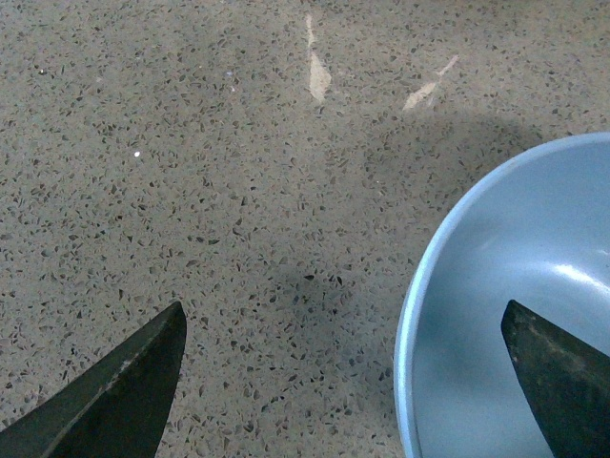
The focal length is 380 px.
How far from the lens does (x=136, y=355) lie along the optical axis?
0.076 m

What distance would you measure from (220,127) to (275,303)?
0.079 m

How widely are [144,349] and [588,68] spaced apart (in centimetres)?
22.3

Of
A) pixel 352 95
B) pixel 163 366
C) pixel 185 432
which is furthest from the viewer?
pixel 352 95

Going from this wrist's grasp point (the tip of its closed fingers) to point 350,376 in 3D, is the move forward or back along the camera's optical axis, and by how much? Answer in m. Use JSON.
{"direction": "forward", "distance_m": 0.032}

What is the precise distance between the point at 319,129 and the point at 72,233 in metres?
0.107

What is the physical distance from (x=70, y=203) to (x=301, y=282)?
3.82 inches

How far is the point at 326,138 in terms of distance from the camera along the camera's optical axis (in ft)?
0.533

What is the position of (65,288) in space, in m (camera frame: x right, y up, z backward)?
(-0.088, -0.020, -0.139)

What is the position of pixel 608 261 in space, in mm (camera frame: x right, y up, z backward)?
(114, -10, -141)

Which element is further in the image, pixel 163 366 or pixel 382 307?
pixel 382 307

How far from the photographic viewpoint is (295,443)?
127 millimetres

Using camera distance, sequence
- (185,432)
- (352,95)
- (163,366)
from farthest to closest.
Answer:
(352,95), (185,432), (163,366)

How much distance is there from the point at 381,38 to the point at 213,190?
4.31 inches

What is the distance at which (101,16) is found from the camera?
179mm

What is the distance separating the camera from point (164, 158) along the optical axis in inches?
6.18

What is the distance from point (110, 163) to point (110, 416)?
117 millimetres

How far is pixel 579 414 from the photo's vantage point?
75 millimetres

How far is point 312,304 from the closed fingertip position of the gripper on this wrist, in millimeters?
40

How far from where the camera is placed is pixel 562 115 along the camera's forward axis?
171mm

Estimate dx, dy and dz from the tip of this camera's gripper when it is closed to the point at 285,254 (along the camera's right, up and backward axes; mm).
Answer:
(-16, 14, -44)

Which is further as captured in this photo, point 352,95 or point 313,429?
point 352,95

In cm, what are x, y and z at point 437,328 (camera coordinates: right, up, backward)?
(4.8, -3.4, -13.7)

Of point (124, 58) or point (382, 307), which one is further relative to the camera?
point (124, 58)

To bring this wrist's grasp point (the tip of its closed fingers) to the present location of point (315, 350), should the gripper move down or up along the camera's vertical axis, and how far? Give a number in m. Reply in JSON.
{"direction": "down", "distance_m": 0.020}

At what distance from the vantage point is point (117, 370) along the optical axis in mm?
72

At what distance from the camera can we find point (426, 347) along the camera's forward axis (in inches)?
5.29
